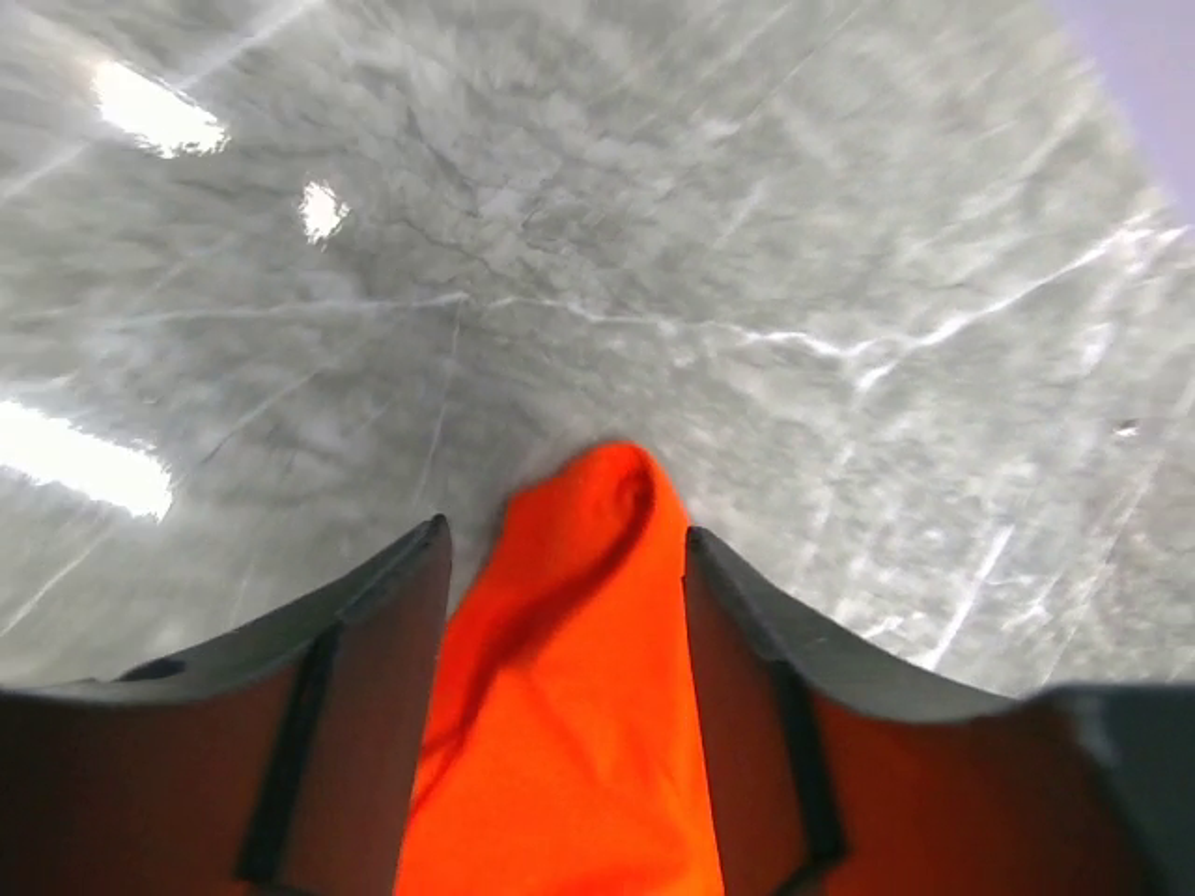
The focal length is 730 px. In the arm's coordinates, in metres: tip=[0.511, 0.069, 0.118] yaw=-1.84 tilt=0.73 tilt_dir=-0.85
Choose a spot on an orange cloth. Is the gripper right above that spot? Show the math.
Orange cloth: at (562, 770)
Going straight down, the gripper lands at: (446, 429)
Error right in the image ≈ 0.034 m
Error up in the image ≈ -0.136 m
Image right, in the arm's axes = (cos(yaw), sin(yaw)) = (cos(-1.84), sin(-1.84)) = (-0.266, -0.964)
Image up, in the arm's axes = (-sin(yaw), cos(yaw)) = (0.964, -0.266)
Move = error right · image right + error up · image up = 0.034 · (-0.266, -0.964) + (-0.136) · (0.964, -0.266) = (-0.140, 0.003) m
Goal = tip + move = (0.511, 0.069) + (-0.140, 0.003) = (0.371, 0.072) m
Length of the move = √((-0.140)² + 0.003²) = 0.140 m
Lined up (within 0.02 m)? 0.140 ≥ 0.02, so no
